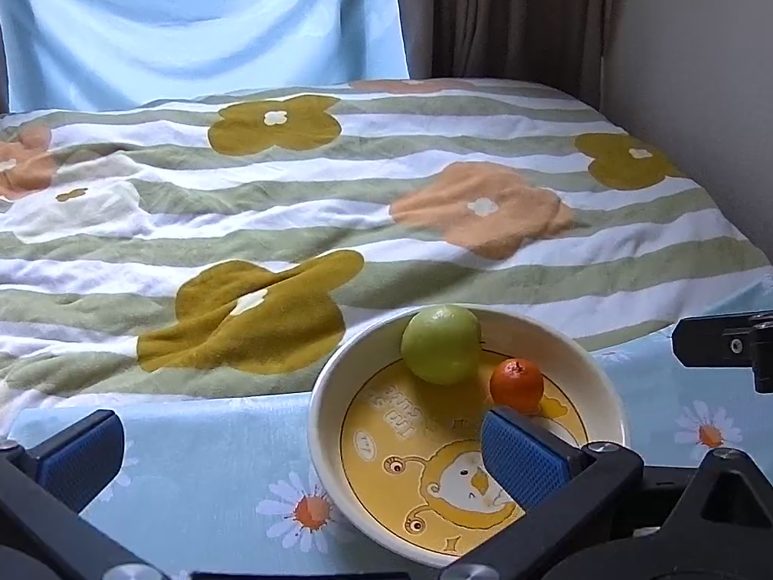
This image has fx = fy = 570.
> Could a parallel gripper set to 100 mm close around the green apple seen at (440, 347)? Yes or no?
yes
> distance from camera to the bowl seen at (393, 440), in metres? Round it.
0.35 m from the camera.
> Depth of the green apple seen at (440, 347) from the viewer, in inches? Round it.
Depth: 14 in.
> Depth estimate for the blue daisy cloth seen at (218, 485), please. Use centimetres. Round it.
I'd say 34 cm.
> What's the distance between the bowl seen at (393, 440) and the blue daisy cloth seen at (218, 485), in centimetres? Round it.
My estimate is 11 cm.
